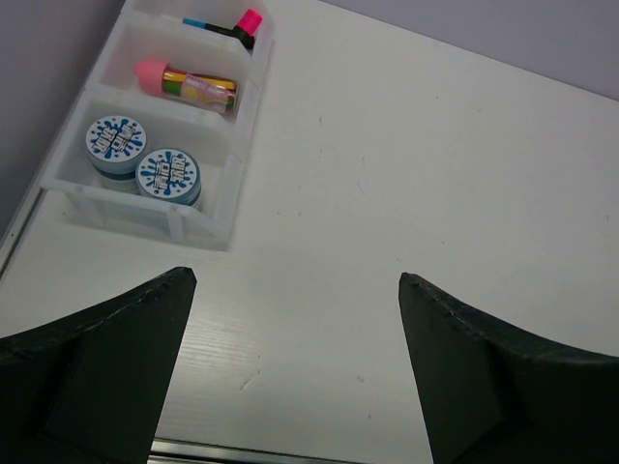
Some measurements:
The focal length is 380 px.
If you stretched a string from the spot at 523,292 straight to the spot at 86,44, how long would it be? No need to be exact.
70 centimetres.
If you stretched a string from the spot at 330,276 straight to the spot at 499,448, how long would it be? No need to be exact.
40 centimetres.
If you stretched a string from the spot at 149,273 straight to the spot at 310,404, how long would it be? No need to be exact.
23 centimetres.
